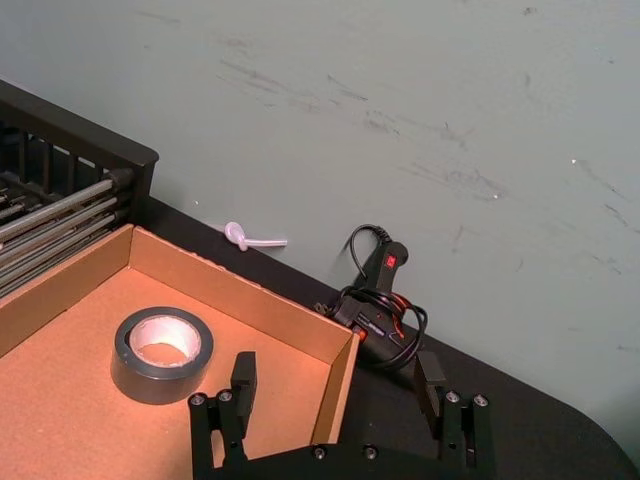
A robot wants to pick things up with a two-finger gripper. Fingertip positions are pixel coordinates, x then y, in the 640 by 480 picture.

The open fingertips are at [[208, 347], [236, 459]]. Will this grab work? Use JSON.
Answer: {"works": false, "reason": "finger_hits_object"}

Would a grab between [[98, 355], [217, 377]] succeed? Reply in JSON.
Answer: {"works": true}

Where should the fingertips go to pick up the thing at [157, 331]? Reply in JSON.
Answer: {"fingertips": [[93, 352], [223, 369]]}

